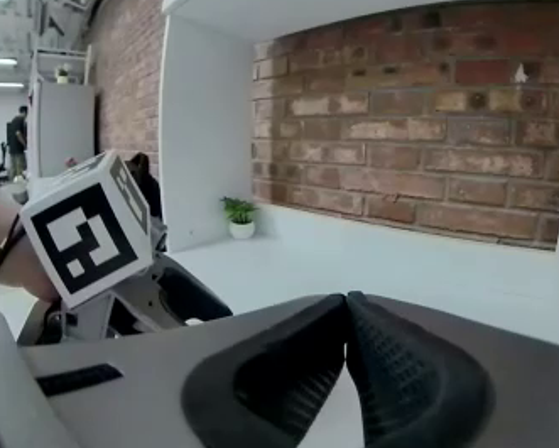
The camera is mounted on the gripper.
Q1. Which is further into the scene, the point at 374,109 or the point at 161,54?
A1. the point at 161,54

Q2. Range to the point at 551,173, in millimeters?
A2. 293 mm

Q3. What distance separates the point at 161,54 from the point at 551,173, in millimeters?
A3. 1639 mm

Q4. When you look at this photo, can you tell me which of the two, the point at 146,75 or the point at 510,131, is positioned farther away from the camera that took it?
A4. the point at 146,75

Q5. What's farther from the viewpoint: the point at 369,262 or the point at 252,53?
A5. the point at 252,53

